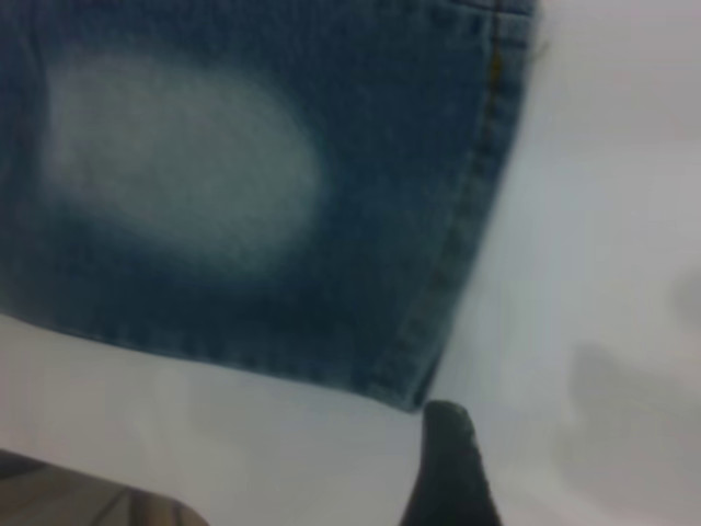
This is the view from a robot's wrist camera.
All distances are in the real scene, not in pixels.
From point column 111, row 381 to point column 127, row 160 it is 11.7 cm.
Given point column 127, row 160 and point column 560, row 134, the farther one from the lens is point column 127, row 160.
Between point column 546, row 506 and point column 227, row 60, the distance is 24.6 cm.
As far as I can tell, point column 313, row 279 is 30.9 cm from the camera.
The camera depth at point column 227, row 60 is 32.4 cm.
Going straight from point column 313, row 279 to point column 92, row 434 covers 15.3 cm.
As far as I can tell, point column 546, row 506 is 27.3 cm from the camera.
